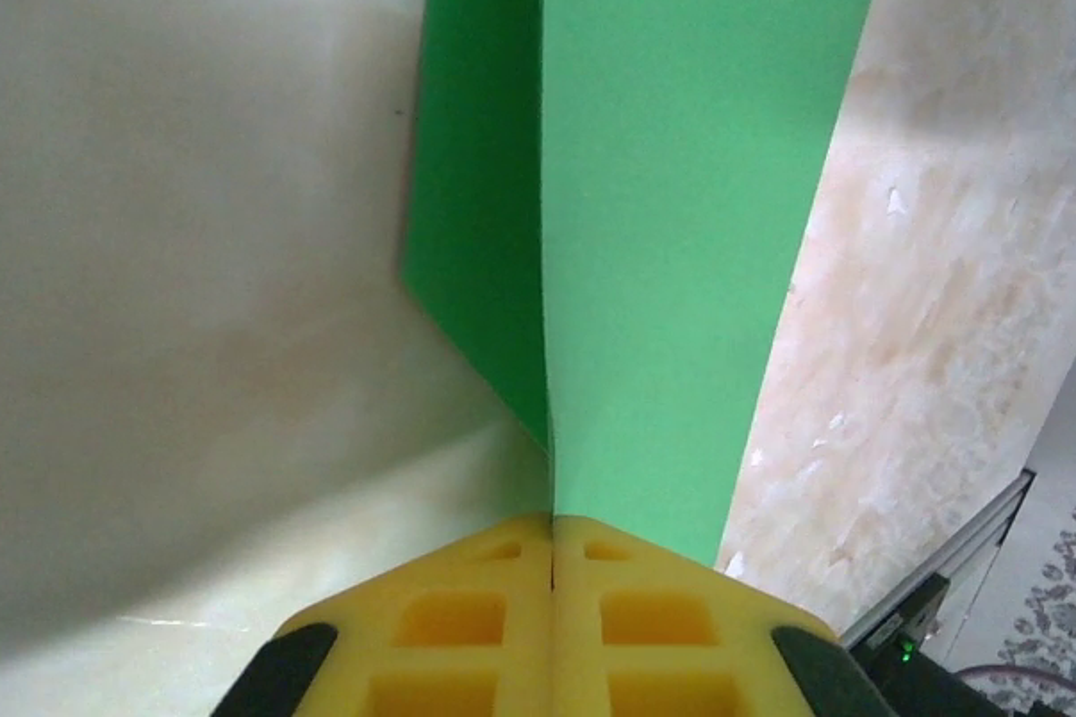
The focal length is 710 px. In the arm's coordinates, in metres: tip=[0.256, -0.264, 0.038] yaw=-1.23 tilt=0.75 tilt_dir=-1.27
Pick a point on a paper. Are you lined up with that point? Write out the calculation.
Paper: pixel (675, 164)
Where the gripper would land if lowered straight down: (445, 460)
Gap right in the picture ≈ 0.048 m
Gap up in the picture ≈ 0.038 m
Picture right, in the arm's axes = (cos(yaw), sin(yaw)) = (cos(-1.23), sin(-1.23)) = (0.334, -0.942)
Picture up, in the arm's axes = (-sin(yaw), cos(yaw)) = (0.942, 0.334)
Move = gap right * picture right + gap up * picture up = 0.048 * (0.334, -0.942) + 0.038 * (0.942, 0.334) = (0.052, -0.033) m
Goal = tip + move = (0.256, -0.264) + (0.052, -0.033) = (0.308, -0.297) m
Distance to move = sqrt(0.052^2 + (-0.033)^2) = 0.062 m
Lined up (within 0.02 m)? 0.062 >= 0.02, so no
